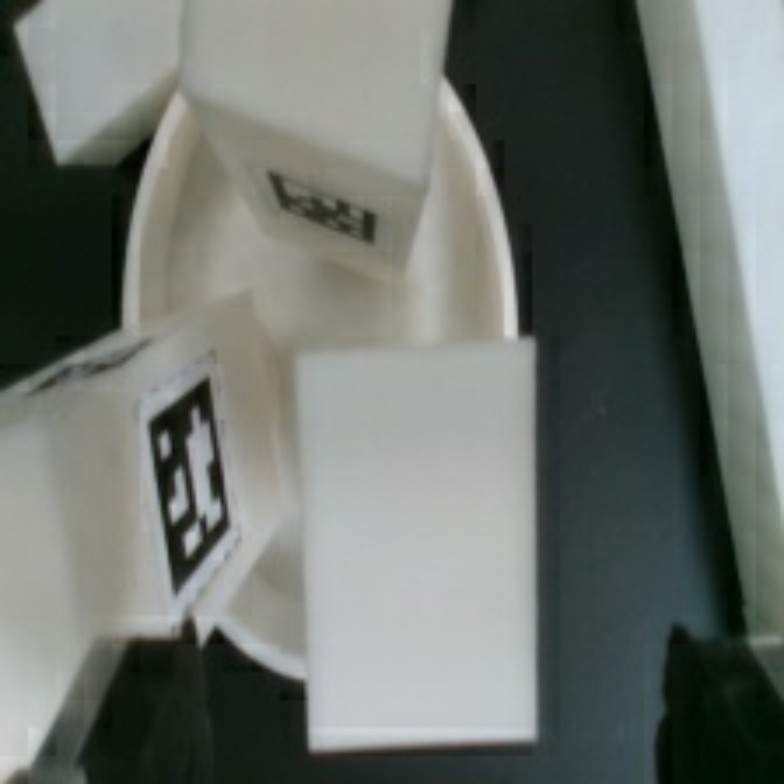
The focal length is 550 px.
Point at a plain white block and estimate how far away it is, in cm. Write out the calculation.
Pixel: (421, 463)
Edge pixels: (307, 550), (534, 542)
Size in pixels = sqrt((534 - 307)^2 + (550 - 542)^2) = 227 px
True size ≈ 3.4 cm
Depth = focal length * true size / size in pixels = 550 * 3.4 / 227 = 8.2 cm
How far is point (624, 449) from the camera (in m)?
0.179
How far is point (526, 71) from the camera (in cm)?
16.5
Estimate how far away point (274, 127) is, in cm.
7.7
